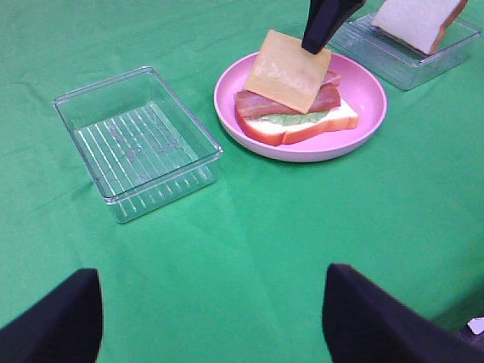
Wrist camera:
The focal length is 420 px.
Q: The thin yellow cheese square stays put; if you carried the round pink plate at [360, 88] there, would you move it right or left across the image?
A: left
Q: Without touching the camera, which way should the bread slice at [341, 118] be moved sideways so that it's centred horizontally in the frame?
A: left
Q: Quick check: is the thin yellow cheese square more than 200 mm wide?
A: nope
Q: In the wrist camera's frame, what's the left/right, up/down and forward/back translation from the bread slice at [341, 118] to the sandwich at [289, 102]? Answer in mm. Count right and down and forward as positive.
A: (-63, -20, 3)
